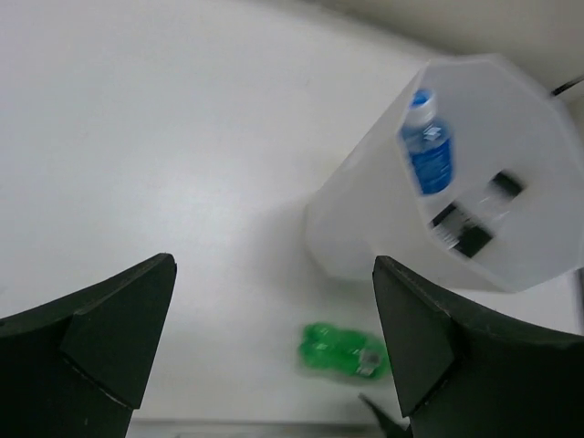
The actual distance between the surface at 268,392 and the surface at 53,272 is close to 311 millimetres.
The distance between the lens and the surface at 182,19 is 558 millimetres.
In the comparison between the surface at 464,227 and the surface at 268,392, the closer to the camera is the surface at 464,227.
From the look of it, the surface at 53,272 is 429 millimetres from the camera.
